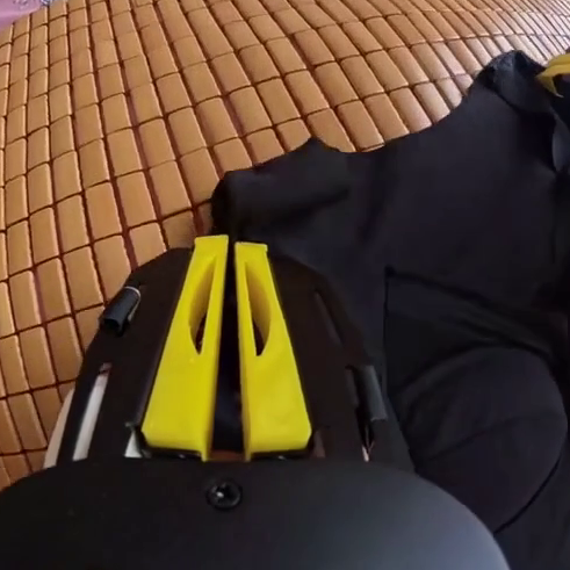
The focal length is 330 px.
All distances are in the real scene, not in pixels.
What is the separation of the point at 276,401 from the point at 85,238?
0.636 ft

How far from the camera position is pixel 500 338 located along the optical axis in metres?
0.198

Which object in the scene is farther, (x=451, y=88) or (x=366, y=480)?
(x=451, y=88)

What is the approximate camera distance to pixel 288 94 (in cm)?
22.7

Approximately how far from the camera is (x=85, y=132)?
0.687 feet

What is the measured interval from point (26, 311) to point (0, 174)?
12.7 cm

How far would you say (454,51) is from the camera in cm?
24.6

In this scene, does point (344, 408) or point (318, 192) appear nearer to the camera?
point (344, 408)

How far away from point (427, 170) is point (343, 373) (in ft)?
0.629

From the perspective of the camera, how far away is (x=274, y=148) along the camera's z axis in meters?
0.220

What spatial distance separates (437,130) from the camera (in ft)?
0.736

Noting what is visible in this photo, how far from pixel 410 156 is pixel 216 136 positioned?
0.142 meters

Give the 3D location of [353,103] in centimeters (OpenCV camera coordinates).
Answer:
(5.8, -13.9, 22.9)

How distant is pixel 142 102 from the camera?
217mm

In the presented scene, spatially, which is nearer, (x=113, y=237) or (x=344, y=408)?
(x=344, y=408)

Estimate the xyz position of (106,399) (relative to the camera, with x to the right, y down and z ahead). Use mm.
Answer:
(-39, 27, 65)

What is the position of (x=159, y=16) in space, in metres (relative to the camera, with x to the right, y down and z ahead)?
(-0.117, -0.262, 0.234)

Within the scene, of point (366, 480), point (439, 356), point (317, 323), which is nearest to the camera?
point (366, 480)

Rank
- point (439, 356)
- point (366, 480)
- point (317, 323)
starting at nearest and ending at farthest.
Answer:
1. point (366, 480)
2. point (317, 323)
3. point (439, 356)

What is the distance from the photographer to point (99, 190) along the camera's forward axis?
204mm

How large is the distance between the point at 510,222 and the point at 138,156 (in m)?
0.281

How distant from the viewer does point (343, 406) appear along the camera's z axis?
0.237 ft

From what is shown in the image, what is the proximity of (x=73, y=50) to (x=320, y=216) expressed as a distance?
29.3 cm
